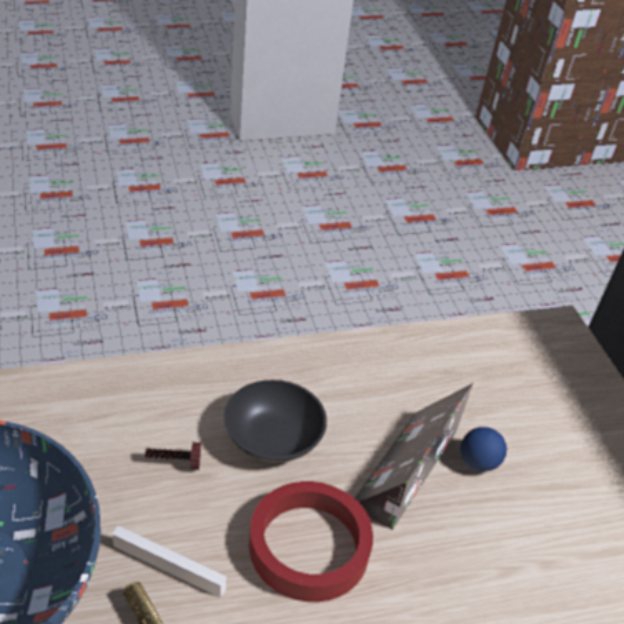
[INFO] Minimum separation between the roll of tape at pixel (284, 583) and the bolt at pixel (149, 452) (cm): 6.5
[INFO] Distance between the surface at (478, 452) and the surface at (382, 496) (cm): 10.2
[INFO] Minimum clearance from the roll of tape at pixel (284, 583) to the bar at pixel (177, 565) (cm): 2.9
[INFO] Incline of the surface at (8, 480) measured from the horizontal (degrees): 41
